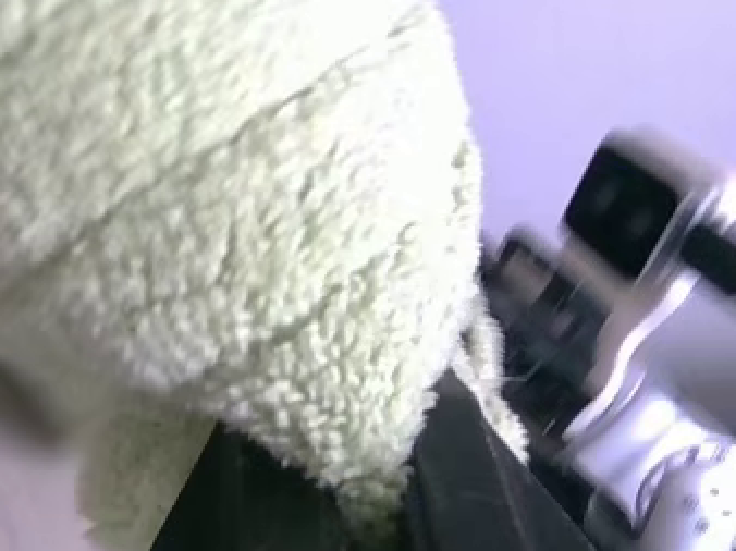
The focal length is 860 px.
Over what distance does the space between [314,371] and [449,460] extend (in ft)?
0.042

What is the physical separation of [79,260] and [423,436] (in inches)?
1.16

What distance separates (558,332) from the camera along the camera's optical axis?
30.5 cm

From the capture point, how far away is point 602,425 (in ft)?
1.166

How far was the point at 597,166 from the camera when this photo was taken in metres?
0.315

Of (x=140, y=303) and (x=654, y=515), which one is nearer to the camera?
(x=140, y=303)

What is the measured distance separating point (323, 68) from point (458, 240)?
1.8cm

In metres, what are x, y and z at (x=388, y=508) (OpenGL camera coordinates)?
(0.001, -0.018, -0.067)

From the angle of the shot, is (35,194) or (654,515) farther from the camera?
(654,515)

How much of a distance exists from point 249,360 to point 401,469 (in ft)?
0.048

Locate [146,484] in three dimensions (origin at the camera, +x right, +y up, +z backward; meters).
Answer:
(-0.020, -0.019, -0.074)

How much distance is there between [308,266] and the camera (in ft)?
0.205

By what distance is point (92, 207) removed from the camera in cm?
5.9

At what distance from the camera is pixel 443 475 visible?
0.216 ft

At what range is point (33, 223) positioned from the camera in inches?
2.33

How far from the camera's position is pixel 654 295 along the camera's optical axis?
30.8 centimetres

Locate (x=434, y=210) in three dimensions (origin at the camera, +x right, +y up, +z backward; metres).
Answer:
(0.005, 0.005, -0.070)

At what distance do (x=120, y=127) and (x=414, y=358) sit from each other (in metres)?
0.028

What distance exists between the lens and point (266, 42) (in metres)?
0.063

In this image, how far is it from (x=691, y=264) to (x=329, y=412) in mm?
256
